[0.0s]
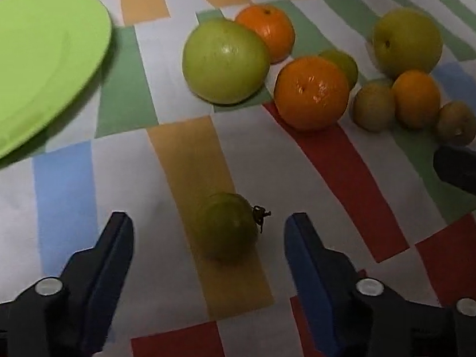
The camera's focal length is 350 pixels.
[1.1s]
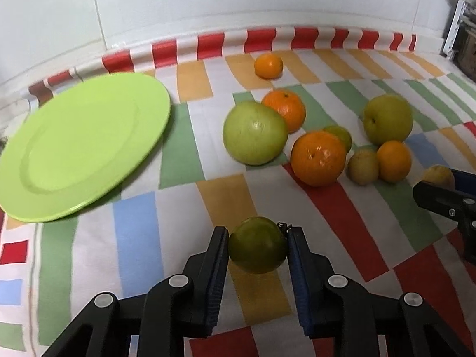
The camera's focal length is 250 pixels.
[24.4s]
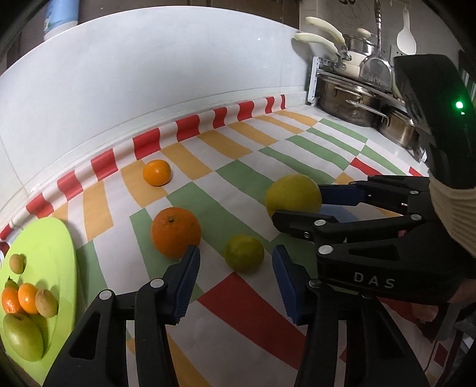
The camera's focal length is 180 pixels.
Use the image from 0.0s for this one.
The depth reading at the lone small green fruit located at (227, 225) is 13 cm.
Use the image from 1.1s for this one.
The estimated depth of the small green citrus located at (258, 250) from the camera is 10 cm.
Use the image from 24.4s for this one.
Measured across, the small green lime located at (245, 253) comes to 3 cm.
